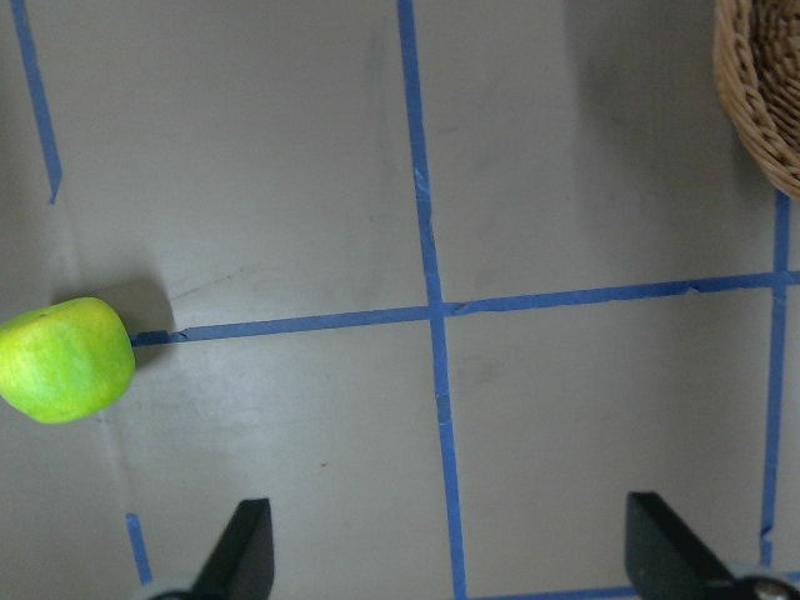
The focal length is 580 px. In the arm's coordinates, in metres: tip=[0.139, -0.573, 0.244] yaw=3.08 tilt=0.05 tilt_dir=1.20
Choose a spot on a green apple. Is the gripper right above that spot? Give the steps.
Green apple: pixel (68, 363)
Where the gripper would land: (428, 329)
Offset right in the image: about -0.223 m
Offset up in the image: about -0.006 m
Image right, in the arm's axes = (cos(yaw), sin(yaw)) = (cos(3.08), sin(3.08)) = (-0.998, 0.062)
Image up, in the arm's axes = (-sin(yaw), cos(yaw)) = (-0.062, -0.998)
Move = offset right * image right + offset up * image up = -0.223 * (-0.998, 0.062) + (-0.006) * (-0.062, -0.998) = (0.223, -0.008) m
New position = tip + move = (0.139, -0.573) + (0.223, -0.008) = (0.362, -0.581) m
Length of the move = sqrt(0.223^2 + (-0.008)^2) = 0.223 m
Lined up (within 0.02 m)? 0.223 >= 0.02, so no
